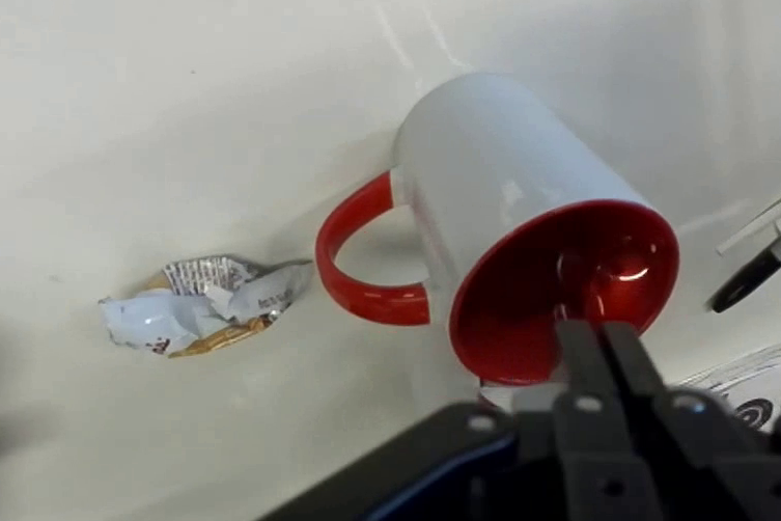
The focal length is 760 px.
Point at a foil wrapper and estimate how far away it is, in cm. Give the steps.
Pixel: (214, 298)
Edges: (106, 324), (307, 283)
Size in pixels = √((307 − 106)² + (324 − 283)²) = 205 px
True size ≈ 8.8 cm
Depth = focal length × true size / size in pixels = 760 × 8.8 / 205 = 32.6 cm
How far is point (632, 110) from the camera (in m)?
0.366
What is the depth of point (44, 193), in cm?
30.4
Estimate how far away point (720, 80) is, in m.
0.371
